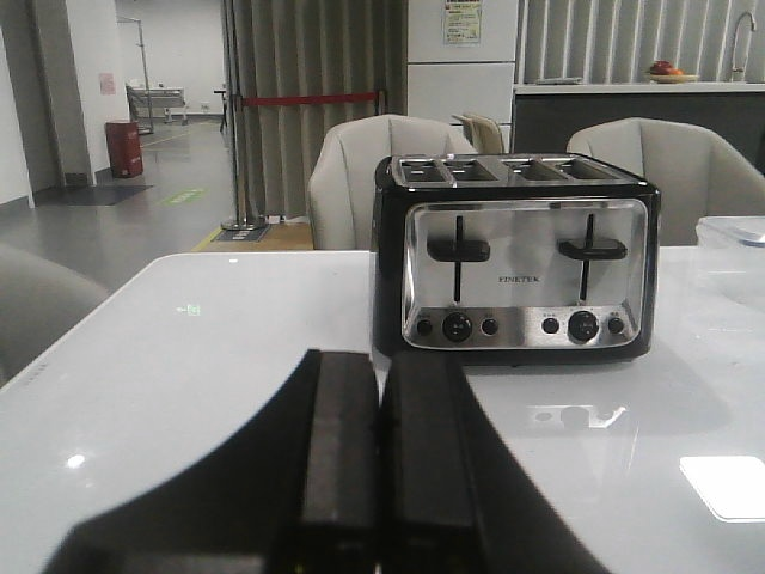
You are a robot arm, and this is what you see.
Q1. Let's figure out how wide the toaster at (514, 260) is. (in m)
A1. About 0.253 meters, judging by the image.

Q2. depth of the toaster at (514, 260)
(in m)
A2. Somewhere near 0.523 meters.

